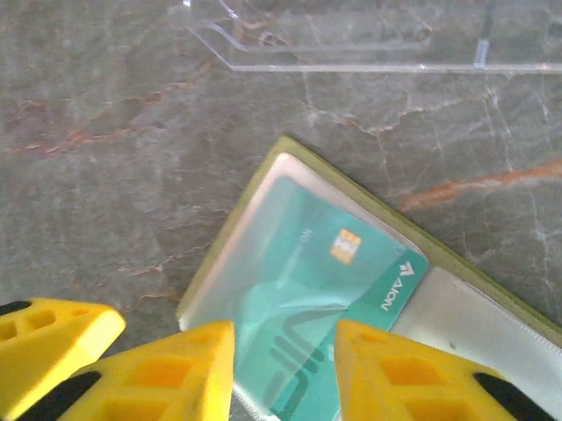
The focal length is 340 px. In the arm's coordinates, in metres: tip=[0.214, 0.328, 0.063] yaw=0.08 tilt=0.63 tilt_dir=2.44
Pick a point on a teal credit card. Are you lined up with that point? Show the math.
Teal credit card: at (308, 263)
Going straight down, the gripper lands at: (331, 300)
Error right in the image: about -0.010 m
Error up in the image: about 0.013 m
Image right, in the arm's axes = (cos(yaw), sin(yaw)) = (cos(0.08), sin(0.08)) = (0.997, 0.080)
Image up, in the arm's axes = (-sin(yaw), cos(yaw)) = (-0.080, 0.997)
Move = error right * image right + error up * image up = -0.010 * (0.997, 0.080) + 0.013 * (-0.080, 0.997) = (-0.011, 0.012) m
Target = tip + move = (0.214, 0.328) + (-0.011, 0.012) = (0.203, 0.340) m
Distance to move = sqrt((-0.011)^2 + 0.012^2) = 0.016 m
Lined up (within 0.02 m)? 0.016 < 0.02, so yes
